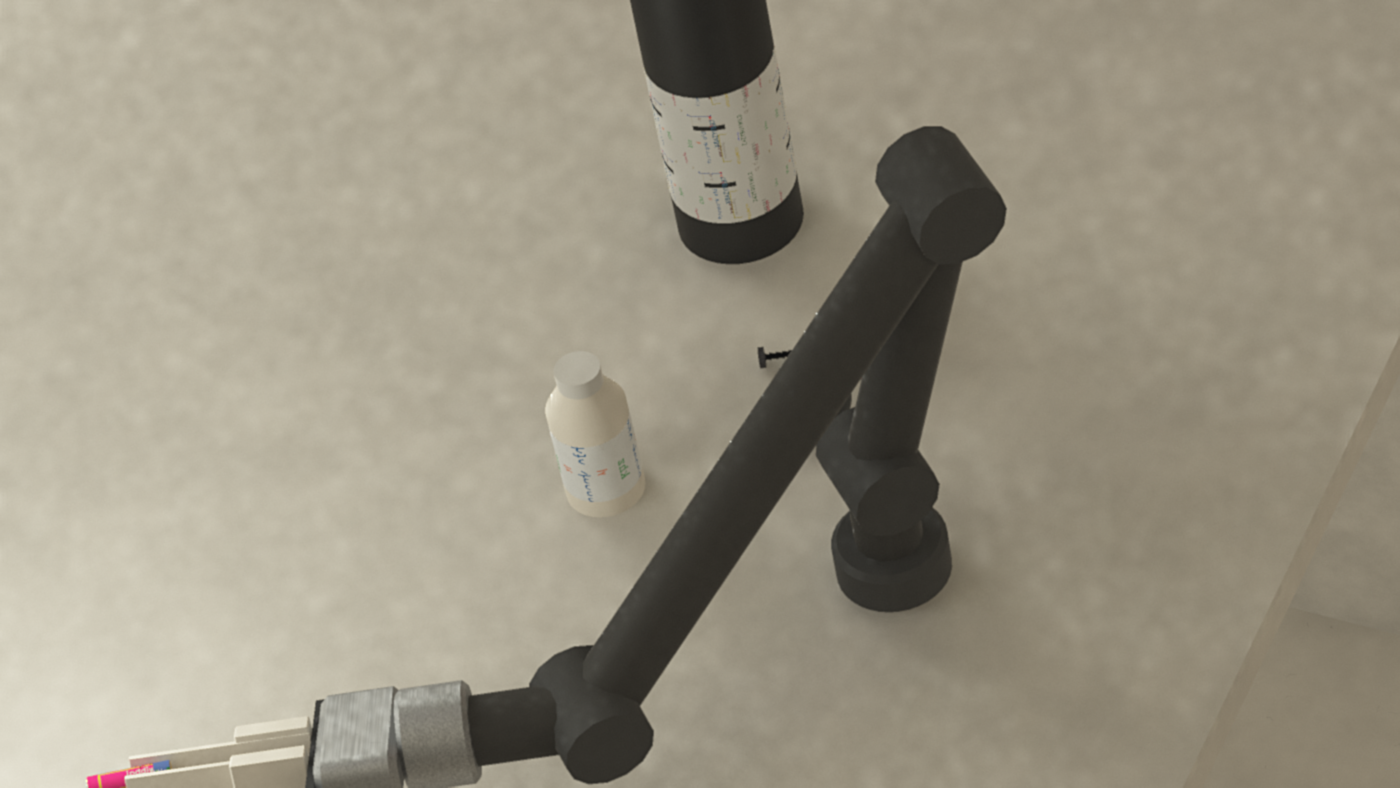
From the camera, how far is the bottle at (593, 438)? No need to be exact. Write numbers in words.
two hundred sixty-six centimetres
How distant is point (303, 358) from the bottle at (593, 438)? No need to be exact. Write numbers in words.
twenty-nine centimetres
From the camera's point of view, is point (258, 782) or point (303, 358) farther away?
point (303, 358)
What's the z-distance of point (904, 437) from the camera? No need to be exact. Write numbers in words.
two hundred fifty-four centimetres
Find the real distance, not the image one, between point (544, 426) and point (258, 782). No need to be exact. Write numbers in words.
forty-one centimetres
